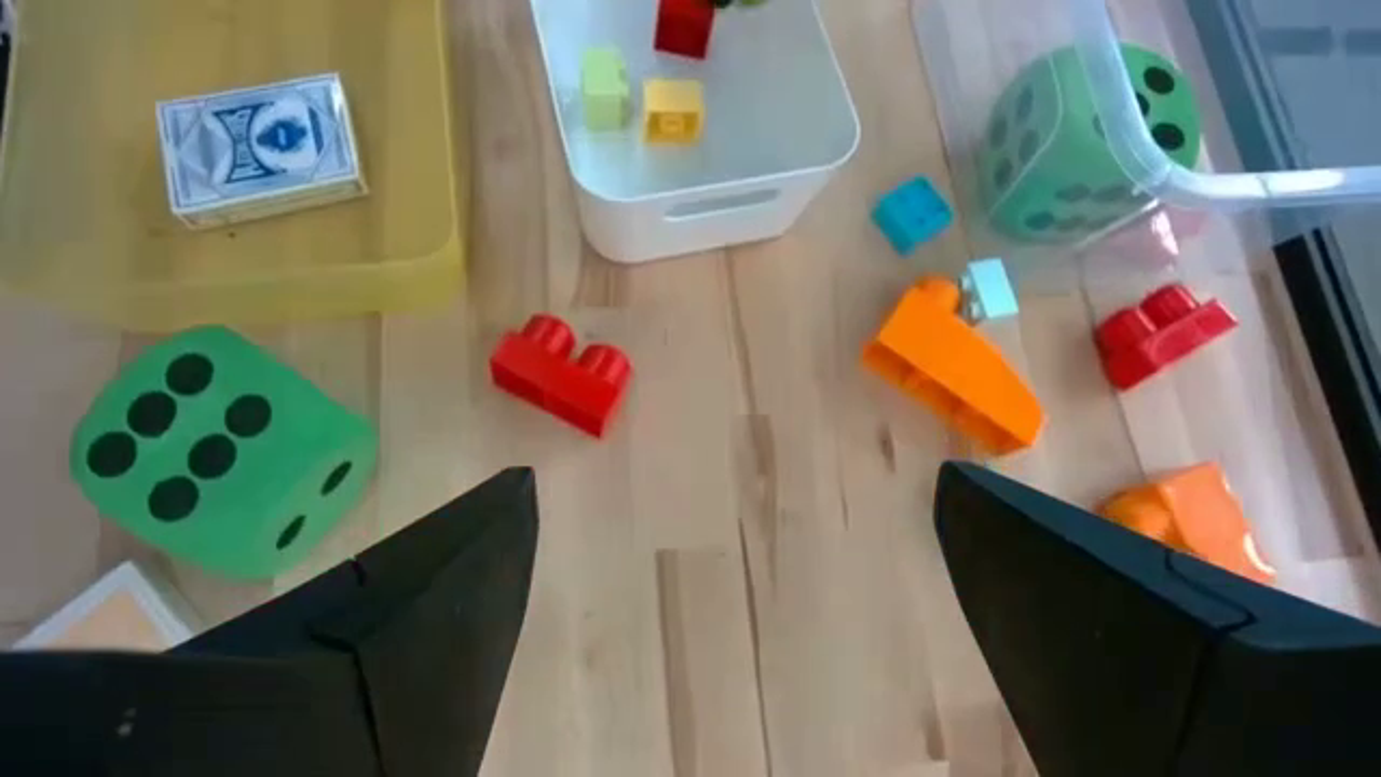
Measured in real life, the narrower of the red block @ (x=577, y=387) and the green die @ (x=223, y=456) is the red block.
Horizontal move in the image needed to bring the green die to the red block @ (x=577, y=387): right.
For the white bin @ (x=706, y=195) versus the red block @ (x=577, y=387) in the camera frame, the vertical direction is up.
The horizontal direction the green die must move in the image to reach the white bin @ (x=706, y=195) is right.
